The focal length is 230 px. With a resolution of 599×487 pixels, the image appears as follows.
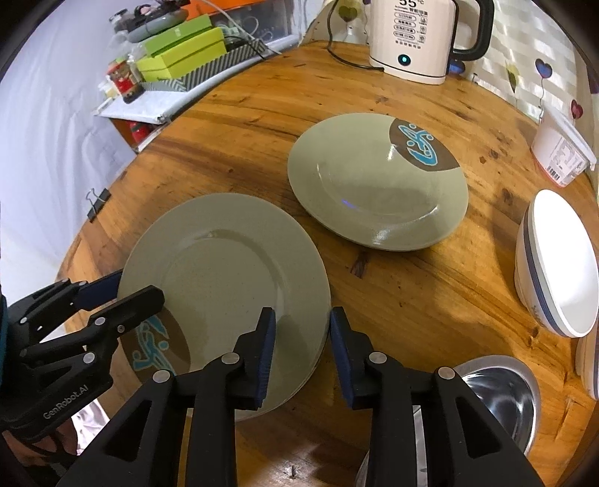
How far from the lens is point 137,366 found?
0.114 meters

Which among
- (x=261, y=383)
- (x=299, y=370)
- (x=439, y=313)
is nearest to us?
(x=261, y=383)

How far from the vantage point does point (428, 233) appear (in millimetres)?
138

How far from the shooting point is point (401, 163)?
0.571 ft

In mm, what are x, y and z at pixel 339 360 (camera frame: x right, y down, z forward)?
(17, 44, 86)

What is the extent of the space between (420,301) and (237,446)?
0.159 m

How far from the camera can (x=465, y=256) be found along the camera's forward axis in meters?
0.144

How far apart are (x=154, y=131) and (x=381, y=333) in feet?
3.360

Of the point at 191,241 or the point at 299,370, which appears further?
the point at 191,241

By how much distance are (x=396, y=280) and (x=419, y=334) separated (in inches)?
1.58

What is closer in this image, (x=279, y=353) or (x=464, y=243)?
(x=279, y=353)

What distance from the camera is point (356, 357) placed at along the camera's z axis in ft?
0.257

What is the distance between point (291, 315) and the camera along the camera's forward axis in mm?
123

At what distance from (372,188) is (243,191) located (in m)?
0.109

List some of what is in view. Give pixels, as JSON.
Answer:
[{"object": "steel bowl", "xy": [494, 396]}, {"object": "white bowl", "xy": [558, 263]}]

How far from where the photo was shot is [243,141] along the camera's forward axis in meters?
0.222

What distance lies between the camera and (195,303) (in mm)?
139

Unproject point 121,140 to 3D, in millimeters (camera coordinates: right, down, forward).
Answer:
(-822, -527, 730)
